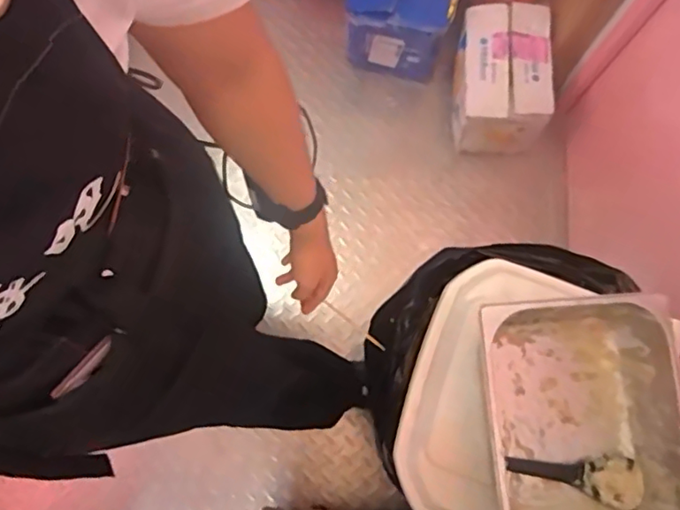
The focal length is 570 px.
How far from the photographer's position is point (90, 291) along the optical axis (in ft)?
1.38

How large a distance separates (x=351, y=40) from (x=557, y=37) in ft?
1.76

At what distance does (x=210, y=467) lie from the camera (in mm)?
1289

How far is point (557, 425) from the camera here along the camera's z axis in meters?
0.80

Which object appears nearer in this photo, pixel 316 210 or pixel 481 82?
pixel 316 210

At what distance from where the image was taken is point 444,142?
5.036 feet

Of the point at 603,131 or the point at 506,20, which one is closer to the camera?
the point at 506,20

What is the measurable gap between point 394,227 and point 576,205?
0.60 meters

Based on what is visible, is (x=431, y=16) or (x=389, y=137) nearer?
(x=431, y=16)

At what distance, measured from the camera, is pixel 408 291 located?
1.00 meters

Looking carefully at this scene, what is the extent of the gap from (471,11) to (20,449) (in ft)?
4.22

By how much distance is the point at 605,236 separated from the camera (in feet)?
5.31

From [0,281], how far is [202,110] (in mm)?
235

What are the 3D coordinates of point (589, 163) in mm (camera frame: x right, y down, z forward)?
(711, -259, 1607)

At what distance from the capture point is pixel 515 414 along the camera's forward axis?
79.3cm

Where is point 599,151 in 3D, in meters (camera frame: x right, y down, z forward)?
(0.727, -0.290, 1.580)

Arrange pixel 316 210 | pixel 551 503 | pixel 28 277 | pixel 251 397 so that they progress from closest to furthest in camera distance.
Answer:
pixel 28 277 → pixel 316 210 → pixel 551 503 → pixel 251 397

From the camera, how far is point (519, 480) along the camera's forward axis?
2.552 feet

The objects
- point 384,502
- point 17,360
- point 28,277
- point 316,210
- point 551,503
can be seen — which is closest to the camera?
point 28,277

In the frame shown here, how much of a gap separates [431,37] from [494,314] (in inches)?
33.59

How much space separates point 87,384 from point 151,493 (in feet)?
2.96

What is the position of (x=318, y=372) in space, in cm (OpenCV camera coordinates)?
(-3.7, 21.0, 101.3)

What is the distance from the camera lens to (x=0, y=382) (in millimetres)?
414
